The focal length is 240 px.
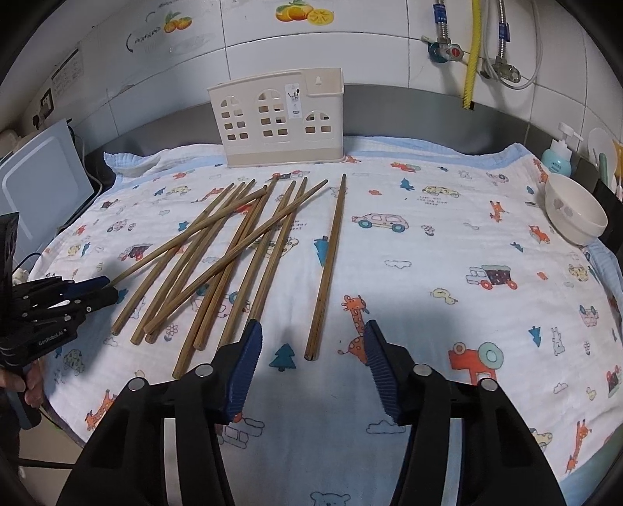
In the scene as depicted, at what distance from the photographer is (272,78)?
0.24 metres

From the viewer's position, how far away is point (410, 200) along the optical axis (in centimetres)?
25.2

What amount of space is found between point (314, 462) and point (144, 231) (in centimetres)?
31.0

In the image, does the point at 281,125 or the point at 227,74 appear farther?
the point at 227,74

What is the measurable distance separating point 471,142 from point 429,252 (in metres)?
0.37

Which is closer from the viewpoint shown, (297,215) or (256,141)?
(297,215)

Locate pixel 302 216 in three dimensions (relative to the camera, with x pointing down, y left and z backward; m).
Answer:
(-0.048, 0.008, -0.241)

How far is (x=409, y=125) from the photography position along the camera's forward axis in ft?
1.20

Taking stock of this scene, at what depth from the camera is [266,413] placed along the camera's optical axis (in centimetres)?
11.8

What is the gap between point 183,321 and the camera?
0.17 meters

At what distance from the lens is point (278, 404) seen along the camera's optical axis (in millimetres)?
122

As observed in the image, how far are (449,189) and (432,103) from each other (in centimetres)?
21.3

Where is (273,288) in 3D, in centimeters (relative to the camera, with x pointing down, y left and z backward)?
(1.8, 2.8, -18.2)

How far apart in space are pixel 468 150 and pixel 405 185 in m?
0.27

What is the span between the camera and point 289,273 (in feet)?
0.63

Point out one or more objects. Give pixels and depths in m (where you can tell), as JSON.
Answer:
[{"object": "soap bottle", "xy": [557, 155]}, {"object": "chopsticks", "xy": [220, 263], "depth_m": 0.196}, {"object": "white bowl", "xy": [576, 214]}, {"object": "beige holder", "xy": [278, 124], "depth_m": 0.294}, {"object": "single chopstick", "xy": [329, 264], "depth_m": 0.191}, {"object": "printed cloth", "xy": [428, 311], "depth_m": 0.156}]

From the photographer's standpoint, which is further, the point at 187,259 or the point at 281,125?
the point at 281,125

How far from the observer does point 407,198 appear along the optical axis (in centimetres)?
25.5
